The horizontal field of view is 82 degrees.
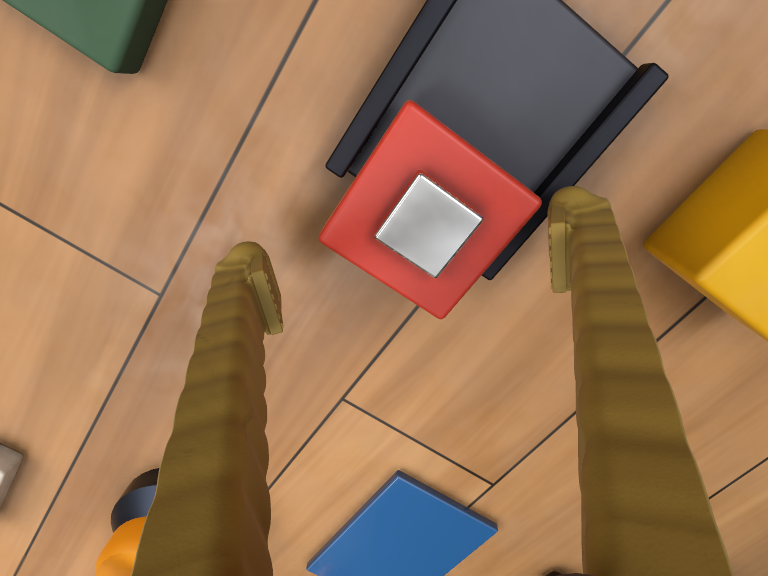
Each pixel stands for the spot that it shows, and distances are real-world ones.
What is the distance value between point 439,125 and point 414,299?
0.082 m

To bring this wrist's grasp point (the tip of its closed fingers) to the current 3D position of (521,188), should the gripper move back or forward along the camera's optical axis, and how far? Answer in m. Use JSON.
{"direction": "back", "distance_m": 0.036}

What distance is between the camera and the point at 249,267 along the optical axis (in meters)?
0.206

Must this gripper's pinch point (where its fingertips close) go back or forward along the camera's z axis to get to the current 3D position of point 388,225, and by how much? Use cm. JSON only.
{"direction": "back", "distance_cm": 3.7}

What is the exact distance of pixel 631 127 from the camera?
0.235 metres

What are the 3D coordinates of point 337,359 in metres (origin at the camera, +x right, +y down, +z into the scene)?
(-0.032, 0.049, 0.303)

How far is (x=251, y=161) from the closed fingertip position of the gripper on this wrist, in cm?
10.3

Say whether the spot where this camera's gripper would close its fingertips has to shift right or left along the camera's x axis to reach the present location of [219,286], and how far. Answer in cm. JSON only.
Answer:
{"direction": "left", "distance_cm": 8.5}

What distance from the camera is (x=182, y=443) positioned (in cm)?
10.1

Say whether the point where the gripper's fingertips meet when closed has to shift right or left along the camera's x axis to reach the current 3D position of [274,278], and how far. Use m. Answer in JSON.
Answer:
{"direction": "left", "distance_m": 0.069}

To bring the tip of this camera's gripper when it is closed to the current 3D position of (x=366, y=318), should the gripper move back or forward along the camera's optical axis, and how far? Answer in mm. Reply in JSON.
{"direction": "forward", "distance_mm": 56}

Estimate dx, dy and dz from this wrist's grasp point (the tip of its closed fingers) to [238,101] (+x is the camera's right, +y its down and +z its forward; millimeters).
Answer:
(-90, -81, 5)

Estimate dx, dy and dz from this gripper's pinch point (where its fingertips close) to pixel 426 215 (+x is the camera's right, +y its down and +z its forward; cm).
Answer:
(0.6, -1.2, -4.0)

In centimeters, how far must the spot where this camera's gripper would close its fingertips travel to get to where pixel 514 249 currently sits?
5.7

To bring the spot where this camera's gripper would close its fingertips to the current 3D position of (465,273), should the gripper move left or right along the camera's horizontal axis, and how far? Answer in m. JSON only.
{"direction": "right", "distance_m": 0.027}

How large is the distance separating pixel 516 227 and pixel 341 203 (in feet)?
0.266

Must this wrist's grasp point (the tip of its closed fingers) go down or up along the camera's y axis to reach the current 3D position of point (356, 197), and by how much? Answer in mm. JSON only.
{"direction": "up", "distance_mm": 22}

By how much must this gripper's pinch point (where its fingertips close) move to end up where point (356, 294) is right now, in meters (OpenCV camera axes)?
(-0.030, 0.023, 0.049)

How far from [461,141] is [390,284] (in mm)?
74

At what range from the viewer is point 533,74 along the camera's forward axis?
8.27 inches
